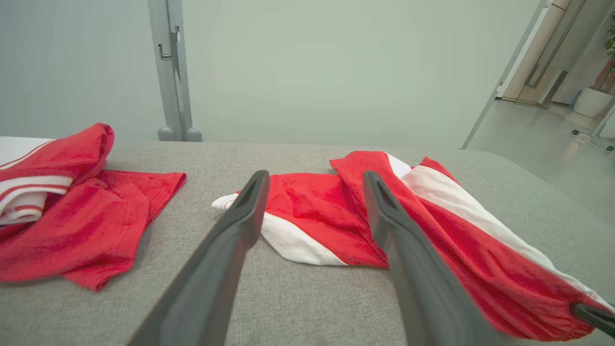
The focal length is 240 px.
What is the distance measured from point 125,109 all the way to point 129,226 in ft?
1.702

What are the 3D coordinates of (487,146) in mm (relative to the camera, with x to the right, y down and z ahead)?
(1368, -147, 1745)

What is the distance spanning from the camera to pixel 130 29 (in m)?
0.481

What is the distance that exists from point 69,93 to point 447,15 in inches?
37.08

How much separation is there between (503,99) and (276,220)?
3833 millimetres

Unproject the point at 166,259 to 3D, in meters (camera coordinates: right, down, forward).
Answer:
(-0.116, 0.077, 0.192)

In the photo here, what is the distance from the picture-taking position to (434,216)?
0.209m

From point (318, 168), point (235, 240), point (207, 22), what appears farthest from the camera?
point (207, 22)

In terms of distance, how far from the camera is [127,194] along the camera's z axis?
0.705ft

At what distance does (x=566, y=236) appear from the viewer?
332 mm

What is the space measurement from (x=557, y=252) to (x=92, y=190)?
54.2 cm

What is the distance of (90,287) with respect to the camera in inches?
6.20

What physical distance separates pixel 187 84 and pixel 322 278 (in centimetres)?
56.6

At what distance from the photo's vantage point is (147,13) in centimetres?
47.3

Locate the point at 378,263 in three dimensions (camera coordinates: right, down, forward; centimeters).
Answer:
(6.6, 8.9, 21.5)

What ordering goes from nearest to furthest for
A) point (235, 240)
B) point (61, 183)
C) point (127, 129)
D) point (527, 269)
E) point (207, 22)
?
1. point (235, 240)
2. point (527, 269)
3. point (61, 183)
4. point (207, 22)
5. point (127, 129)

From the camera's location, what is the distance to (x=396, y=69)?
64.6 cm

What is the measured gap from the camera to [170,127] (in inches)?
24.14

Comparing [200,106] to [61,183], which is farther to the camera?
[200,106]

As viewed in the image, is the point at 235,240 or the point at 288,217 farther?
the point at 288,217

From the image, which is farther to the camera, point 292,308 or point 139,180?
point 139,180

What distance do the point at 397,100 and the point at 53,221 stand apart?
742 millimetres

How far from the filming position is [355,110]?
0.693 metres
